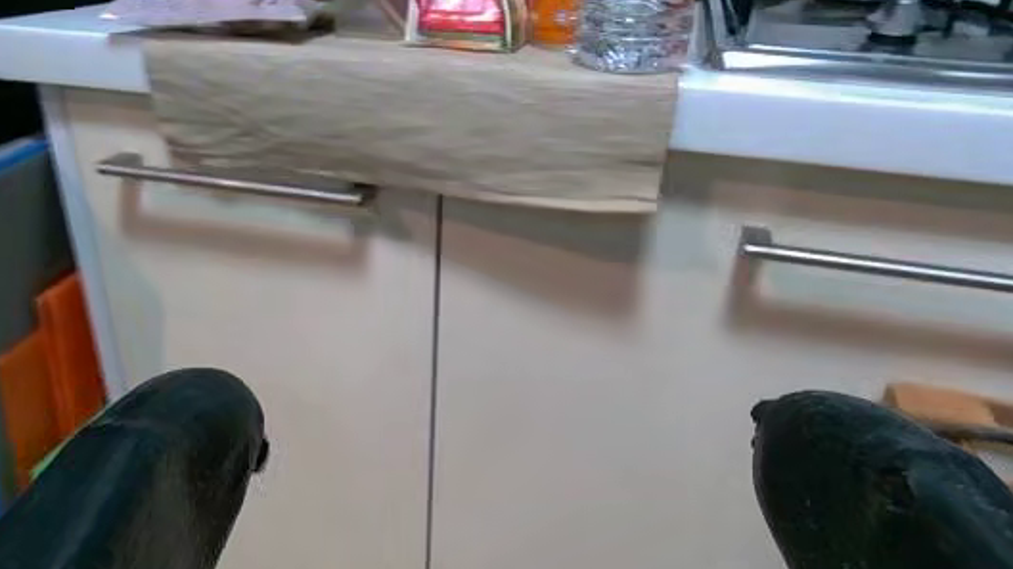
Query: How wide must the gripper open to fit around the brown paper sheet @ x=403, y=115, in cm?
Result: 8.6 cm
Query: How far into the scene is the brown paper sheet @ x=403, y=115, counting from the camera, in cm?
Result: 48.2 cm
